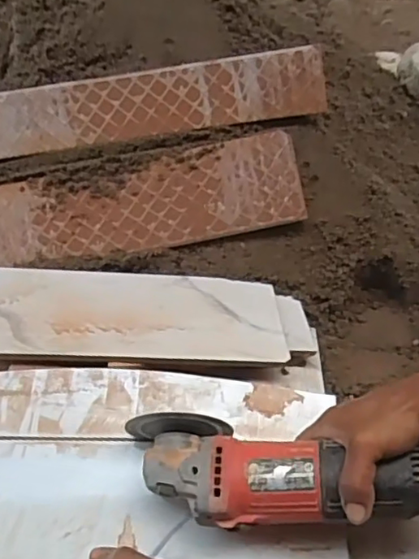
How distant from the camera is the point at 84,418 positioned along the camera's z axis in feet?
1.80

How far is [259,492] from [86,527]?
6.46 inches

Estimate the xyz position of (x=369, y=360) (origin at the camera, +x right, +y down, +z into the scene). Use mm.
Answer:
(208, 105, 734)

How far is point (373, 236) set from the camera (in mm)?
762

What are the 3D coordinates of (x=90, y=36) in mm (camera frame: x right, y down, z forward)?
(-163, -335, 807)

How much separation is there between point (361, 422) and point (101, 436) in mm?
242

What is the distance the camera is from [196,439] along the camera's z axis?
48.3 cm

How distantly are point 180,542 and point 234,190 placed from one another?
17.41 inches

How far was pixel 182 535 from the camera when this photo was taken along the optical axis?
49.2cm

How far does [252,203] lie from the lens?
76.3cm

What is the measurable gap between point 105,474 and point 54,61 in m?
0.57

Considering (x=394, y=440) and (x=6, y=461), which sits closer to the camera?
(x=394, y=440)

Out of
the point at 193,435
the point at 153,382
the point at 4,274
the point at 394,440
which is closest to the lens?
the point at 394,440

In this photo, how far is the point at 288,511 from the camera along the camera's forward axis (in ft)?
1.45

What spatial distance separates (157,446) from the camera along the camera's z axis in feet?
1.59

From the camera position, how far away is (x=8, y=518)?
508 mm

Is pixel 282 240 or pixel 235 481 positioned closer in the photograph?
pixel 235 481

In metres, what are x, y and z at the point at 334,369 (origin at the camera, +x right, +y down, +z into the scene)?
(0.160, 0.114, 0.724)

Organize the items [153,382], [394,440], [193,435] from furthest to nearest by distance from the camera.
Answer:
[153,382] > [193,435] > [394,440]

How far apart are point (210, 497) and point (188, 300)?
32.1 cm

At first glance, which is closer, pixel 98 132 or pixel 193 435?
pixel 193 435

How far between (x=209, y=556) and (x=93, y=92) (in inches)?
23.57

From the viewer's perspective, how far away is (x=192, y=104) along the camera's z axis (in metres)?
0.78
